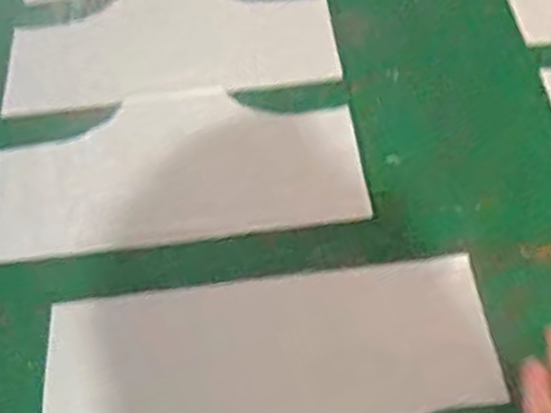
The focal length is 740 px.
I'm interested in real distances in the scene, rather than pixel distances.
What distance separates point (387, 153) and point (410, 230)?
8.4 cm

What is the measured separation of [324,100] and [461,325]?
25.4 centimetres

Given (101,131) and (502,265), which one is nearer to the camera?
(502,265)

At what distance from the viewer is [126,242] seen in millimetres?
626

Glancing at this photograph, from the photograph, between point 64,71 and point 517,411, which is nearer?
point 517,411

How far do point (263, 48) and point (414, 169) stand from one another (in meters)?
0.212

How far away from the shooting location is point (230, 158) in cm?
65.8

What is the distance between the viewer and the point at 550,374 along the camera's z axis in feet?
1.693

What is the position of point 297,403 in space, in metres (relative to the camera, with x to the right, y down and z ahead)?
(0.015, 0.139, 0.527)

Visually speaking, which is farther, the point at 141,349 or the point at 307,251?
the point at 307,251

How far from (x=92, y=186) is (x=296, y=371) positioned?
0.825ft

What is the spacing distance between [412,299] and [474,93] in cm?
23.2

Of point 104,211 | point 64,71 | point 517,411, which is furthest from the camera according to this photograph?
point 64,71

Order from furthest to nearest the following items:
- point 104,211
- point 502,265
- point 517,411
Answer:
point 104,211 → point 502,265 → point 517,411

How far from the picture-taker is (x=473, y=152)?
25.73 inches

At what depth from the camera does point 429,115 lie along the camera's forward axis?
0.681 meters

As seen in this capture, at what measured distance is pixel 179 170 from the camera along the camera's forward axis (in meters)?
0.655

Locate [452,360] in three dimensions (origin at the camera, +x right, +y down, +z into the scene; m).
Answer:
(0.128, 0.111, 0.541)

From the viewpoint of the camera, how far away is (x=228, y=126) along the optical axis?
676 mm

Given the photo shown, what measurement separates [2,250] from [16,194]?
0.195ft

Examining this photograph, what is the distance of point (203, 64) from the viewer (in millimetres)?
738

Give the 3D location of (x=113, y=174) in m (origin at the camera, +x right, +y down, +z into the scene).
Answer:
(-0.144, -0.028, 0.660)

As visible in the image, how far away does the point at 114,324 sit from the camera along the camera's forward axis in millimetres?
536
